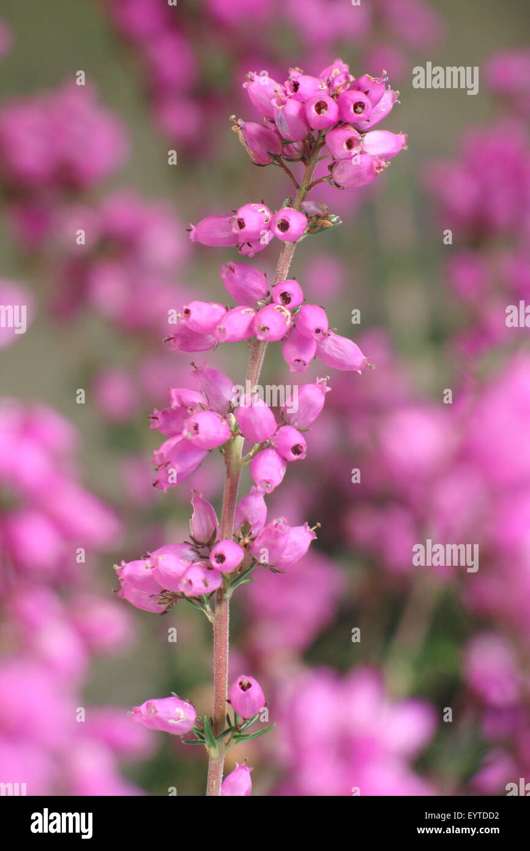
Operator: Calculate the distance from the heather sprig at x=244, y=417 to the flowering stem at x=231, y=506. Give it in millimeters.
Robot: 8 mm
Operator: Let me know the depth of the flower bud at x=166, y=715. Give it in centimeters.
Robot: 12 cm
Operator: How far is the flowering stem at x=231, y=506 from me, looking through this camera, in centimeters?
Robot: 12 cm
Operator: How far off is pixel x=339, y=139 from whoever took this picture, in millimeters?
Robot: 117 mm
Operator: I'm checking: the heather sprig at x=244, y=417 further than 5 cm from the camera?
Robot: yes
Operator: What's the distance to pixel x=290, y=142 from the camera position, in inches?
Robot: 5 in
